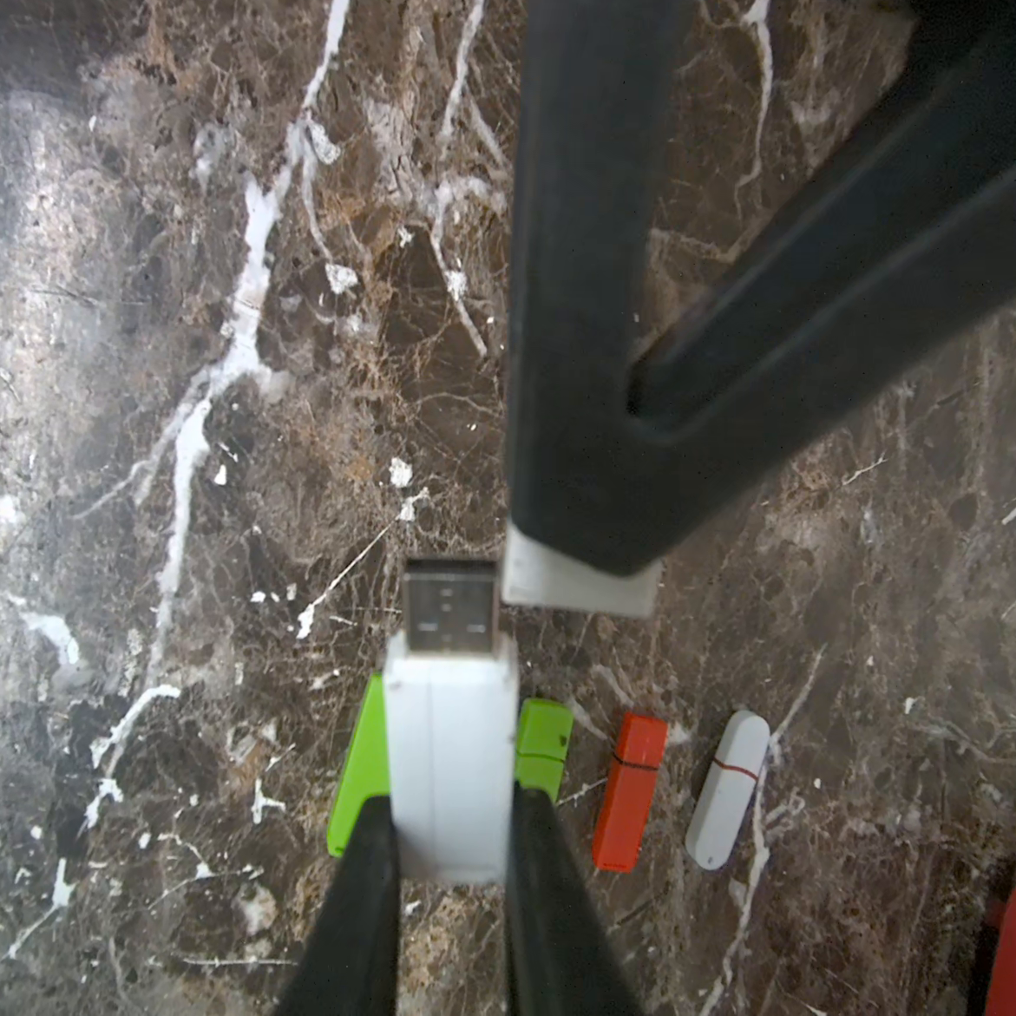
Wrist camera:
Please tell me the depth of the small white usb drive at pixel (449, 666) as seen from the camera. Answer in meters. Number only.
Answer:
0.078
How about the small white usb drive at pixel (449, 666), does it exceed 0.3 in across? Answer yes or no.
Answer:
Yes
